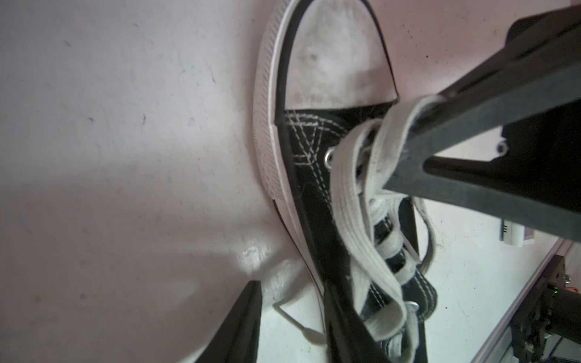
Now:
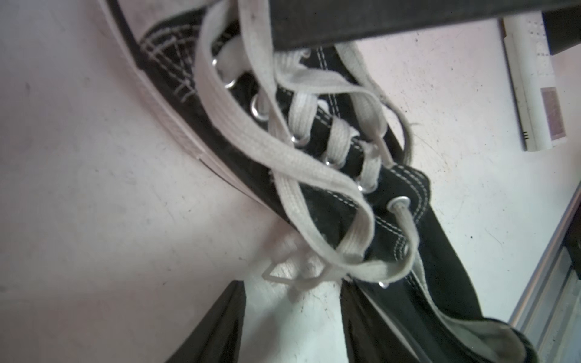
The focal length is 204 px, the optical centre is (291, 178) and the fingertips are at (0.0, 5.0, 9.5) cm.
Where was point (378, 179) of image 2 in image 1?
[406, 284]
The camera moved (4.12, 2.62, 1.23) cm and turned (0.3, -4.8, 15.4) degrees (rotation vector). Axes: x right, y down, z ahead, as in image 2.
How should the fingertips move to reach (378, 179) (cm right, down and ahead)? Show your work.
Match in image 1: (406, 284)
Lens distortion: small
Corrected for the turn = (406, 284) rotated by (-0.3, 4.8, -15.4) degrees = (456, 253)
Shift in x = 456 - 378 = 78 px
Pixels from centre = 456 - 291 = 165 px
Depth = (focal length * move right - pixels from centre * move ahead) / shift = (204 * 4.12 - 165 * 1.23) / 78 = (840.48 - 202.95) / 78 = 637.53 / 78 = 8.2 cm
Right of the camera = (x - centre x) * depth / focal length = (378 - 291) * 8.2 / 204 = 3.5 cm
Down from the camera = (y - centre y) * depth / focal length = (179 - 178) * 8.2 / 204 = 0.0 cm
From the fingertips = (right, down, depth) - fingertips = (3.5, 0.0, 8.2) - (0.0, 5.0, 9.5) = (3.5, -5.0, -1.3) cm
Would the fingertips close on that exact spot? no
